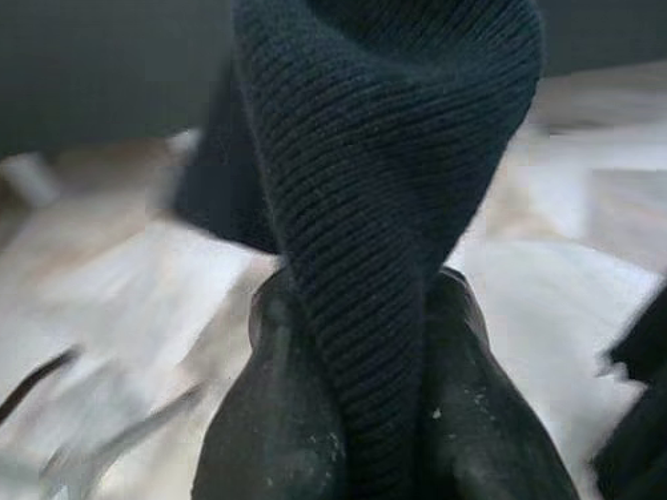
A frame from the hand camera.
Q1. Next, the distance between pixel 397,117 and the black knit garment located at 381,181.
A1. 0.7cm

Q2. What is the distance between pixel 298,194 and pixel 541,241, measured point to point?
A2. 94.7cm

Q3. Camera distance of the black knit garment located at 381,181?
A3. 6.2cm

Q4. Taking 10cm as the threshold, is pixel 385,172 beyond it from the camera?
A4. no

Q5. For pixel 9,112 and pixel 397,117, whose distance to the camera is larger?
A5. pixel 9,112

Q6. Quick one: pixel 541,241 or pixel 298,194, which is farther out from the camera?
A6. pixel 541,241

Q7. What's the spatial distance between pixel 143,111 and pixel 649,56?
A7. 82.1cm

